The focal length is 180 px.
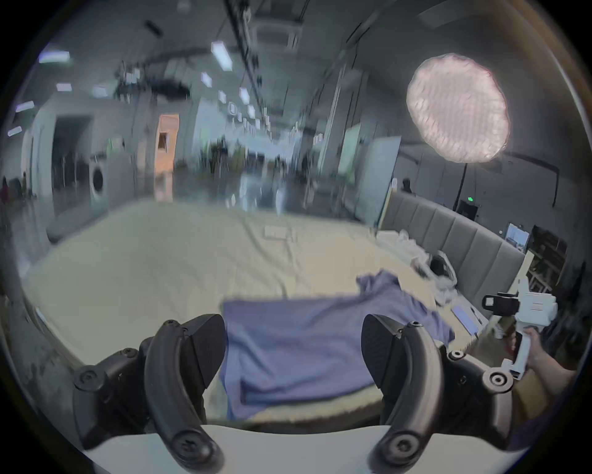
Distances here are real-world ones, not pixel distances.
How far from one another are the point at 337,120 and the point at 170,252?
6.49 metres

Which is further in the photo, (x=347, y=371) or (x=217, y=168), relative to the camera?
(x=217, y=168)

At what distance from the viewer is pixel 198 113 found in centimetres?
490.9

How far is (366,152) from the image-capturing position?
3.50 m

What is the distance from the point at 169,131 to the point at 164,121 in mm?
578

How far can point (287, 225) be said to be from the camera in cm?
103.5

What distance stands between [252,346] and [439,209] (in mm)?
1145

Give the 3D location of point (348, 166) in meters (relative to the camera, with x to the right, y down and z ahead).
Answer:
(1.274, -1.747, 3.929)

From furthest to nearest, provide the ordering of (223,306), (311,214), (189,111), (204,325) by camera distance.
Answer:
1. (189,111)
2. (311,214)
3. (223,306)
4. (204,325)

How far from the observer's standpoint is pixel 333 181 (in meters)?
3.68

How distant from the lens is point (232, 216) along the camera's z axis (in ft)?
3.17

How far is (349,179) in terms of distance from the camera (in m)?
3.91

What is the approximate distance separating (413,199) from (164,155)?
7.82m

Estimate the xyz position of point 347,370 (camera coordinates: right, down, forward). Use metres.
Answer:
(0.107, 0.278, 0.289)

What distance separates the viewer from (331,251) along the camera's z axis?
2.745 ft

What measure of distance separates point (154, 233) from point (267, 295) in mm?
577

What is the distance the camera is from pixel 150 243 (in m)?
0.52

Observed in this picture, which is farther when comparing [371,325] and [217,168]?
[217,168]

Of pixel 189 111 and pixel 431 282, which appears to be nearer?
pixel 431 282

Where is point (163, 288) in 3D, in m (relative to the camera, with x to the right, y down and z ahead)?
(-0.358, 0.138, 0.370)

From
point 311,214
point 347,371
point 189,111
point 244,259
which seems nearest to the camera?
point 347,371

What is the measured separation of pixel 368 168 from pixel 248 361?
154.34 inches

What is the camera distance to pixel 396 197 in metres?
1.19
